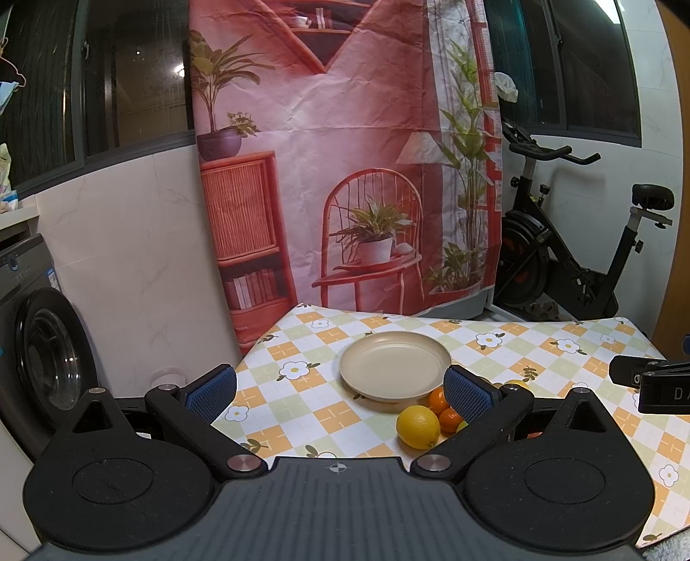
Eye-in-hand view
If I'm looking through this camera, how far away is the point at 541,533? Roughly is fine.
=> It's 34mm away.
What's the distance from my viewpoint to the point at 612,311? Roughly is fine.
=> Maybe 1047mm.
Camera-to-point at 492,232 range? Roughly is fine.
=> It's about 1380mm away.
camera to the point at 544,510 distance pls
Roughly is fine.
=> Close to 39mm.
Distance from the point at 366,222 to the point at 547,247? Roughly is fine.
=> roughly 930mm
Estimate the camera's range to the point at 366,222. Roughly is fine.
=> The camera is 1082mm from the point at 366,222.
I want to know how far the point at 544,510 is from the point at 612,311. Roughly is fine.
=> About 1550mm.
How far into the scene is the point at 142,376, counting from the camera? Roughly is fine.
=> Estimated at 1180mm.
